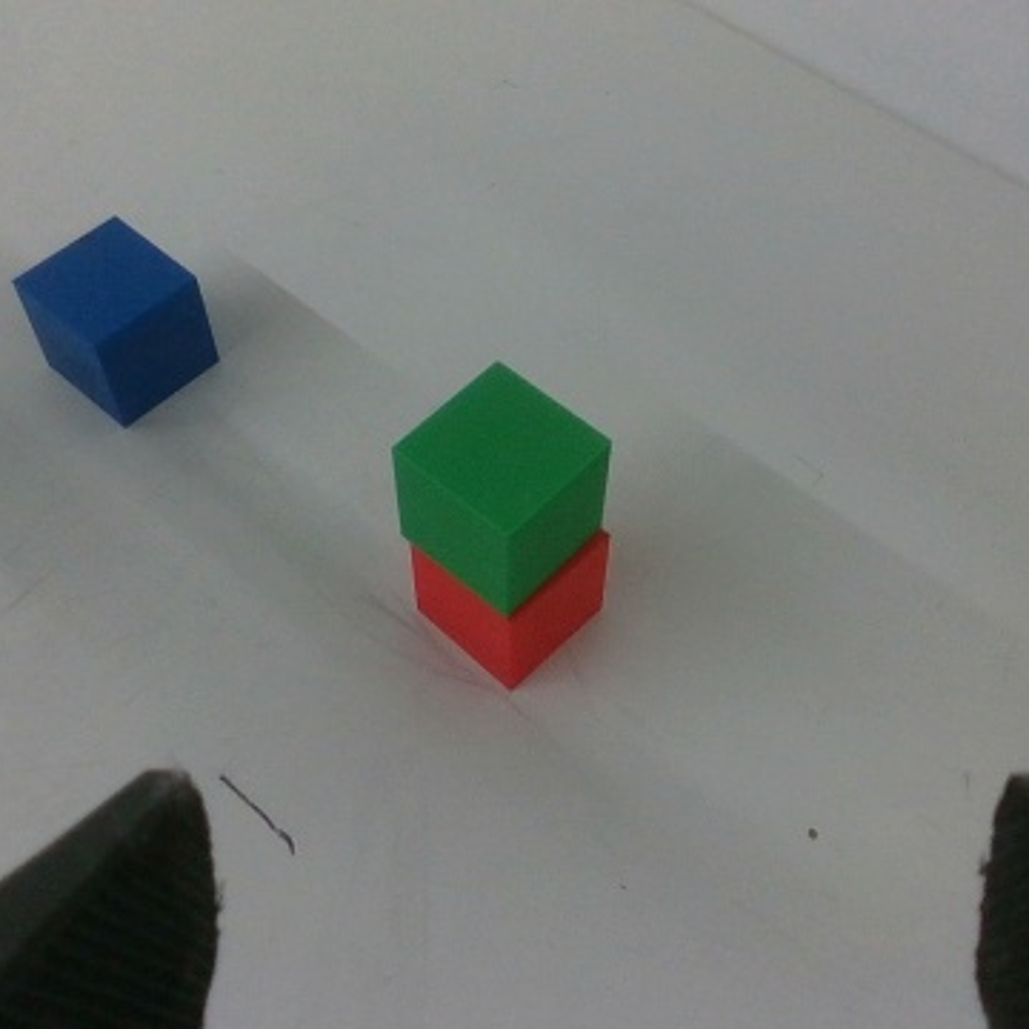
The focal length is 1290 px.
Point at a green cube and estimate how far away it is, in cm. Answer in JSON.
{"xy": [501, 458], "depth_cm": 40.4}
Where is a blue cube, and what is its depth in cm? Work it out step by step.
Position in the image: (115, 310)
Opposite edges: (69, 247), (172, 391)
Apparent span = √((172 − 69)² + (391 − 247)²) = 177 px
Real span ≈ 6.8 cm
Distance from the camera = focal length × real span ÷ apparent span = 1290 × 6.8 ÷ 177 = 49.6 cm
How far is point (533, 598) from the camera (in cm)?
44.1
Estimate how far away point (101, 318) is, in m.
0.492
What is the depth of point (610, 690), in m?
0.472
